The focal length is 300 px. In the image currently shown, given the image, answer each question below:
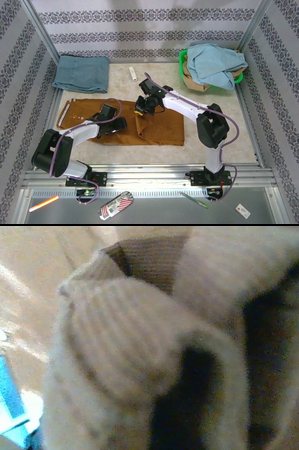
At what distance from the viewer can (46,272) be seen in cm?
25.2

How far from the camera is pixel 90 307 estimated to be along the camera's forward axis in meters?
0.06

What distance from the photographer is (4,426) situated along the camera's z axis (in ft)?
0.57

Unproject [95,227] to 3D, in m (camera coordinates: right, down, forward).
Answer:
(-0.034, -0.072, 0.197)

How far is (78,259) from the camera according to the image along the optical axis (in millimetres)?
218

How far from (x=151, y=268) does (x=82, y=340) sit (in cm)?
3.2

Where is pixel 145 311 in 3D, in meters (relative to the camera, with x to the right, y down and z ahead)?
(-0.001, -0.005, 0.057)

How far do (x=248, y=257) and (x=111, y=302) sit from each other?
2.9 cm

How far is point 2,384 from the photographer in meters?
0.17

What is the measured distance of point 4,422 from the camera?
0.17m

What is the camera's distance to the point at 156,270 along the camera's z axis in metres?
0.08

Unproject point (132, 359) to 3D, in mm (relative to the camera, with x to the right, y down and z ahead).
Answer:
(-3, 4, 51)

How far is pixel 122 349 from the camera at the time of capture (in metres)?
0.05

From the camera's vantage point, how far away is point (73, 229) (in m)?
0.21
